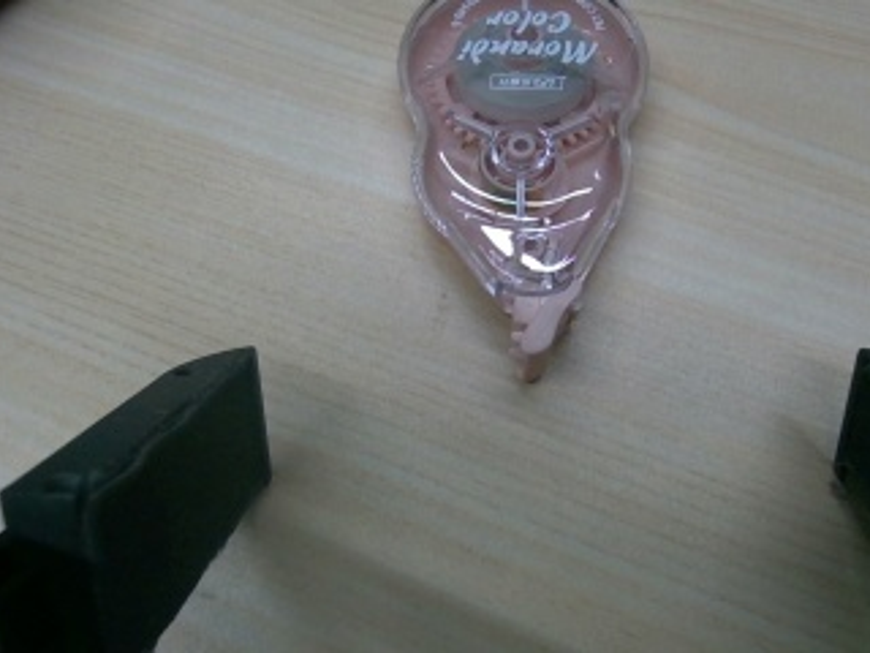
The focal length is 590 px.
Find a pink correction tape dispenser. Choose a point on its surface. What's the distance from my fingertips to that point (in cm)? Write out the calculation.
Where the fingertips would meet: pixel (546, 360), depth ≈ 11.2 cm
Pink correction tape dispenser: pixel (523, 72), depth ≈ 11.8 cm
Forward = object depth - fingertip depth = 11.8 - 11.2 = 0.6 cm
Right of the fingertips ≈ -0.4 cm
Down from the fingertips ≈ -5.7 cm
Total distance = √(forward² + right² + down²) = √(0.6² + (-0.4)² + (-5.7)²) = 5.7 cm
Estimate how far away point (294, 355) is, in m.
0.11
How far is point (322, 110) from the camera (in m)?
0.13
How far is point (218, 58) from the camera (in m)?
0.14
